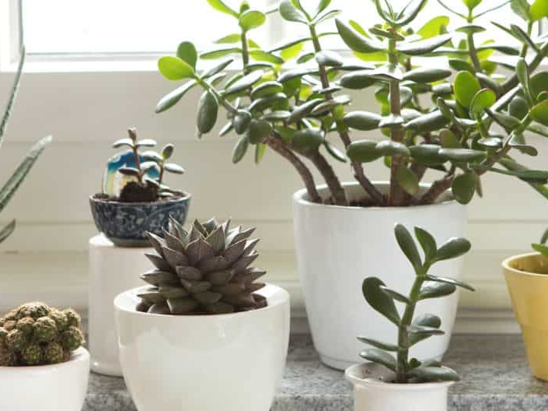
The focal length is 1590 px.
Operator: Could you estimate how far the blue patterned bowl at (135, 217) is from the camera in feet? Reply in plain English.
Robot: Its depth is about 5.1ft.
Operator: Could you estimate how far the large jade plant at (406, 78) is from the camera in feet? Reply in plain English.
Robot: Its depth is about 4.8ft.
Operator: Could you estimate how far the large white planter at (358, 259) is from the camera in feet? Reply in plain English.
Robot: Its depth is about 5.1ft.
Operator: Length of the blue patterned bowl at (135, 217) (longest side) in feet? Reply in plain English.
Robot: I'd guess 0.3ft.
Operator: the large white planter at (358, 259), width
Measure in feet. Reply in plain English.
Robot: That'd be about 0.5ft.
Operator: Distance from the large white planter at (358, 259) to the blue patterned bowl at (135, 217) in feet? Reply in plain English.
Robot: Roughly 0.7ft in a straight line.
